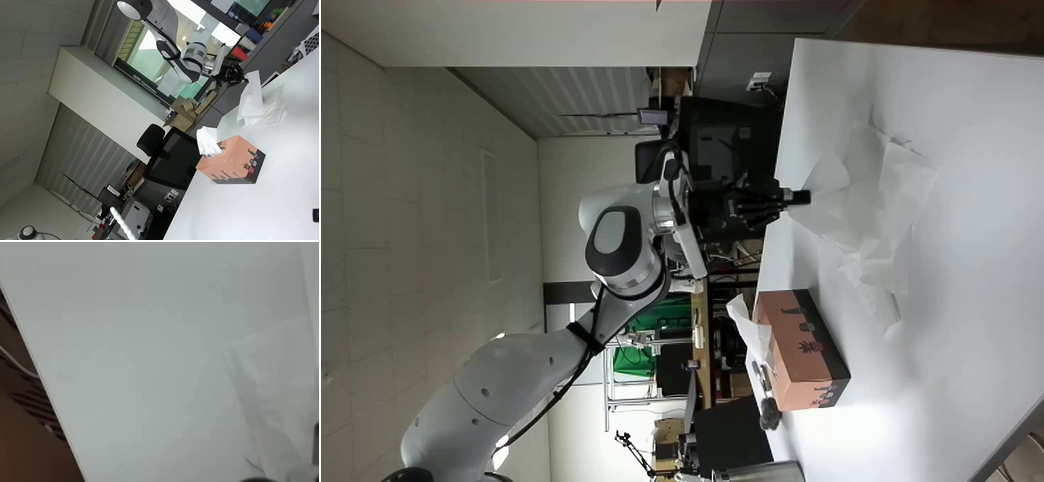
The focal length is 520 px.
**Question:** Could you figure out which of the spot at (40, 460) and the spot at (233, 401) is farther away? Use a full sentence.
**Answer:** Between the spot at (40, 460) and the spot at (233, 401), the more distant from the lens is the spot at (40, 460).

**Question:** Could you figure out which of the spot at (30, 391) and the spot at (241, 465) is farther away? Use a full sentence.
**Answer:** Between the spot at (30, 391) and the spot at (241, 465), the more distant from the lens is the spot at (30, 391).

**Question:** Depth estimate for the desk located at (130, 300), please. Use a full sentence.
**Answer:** The image puts the desk located at (130, 300) at a depth of 336 mm.

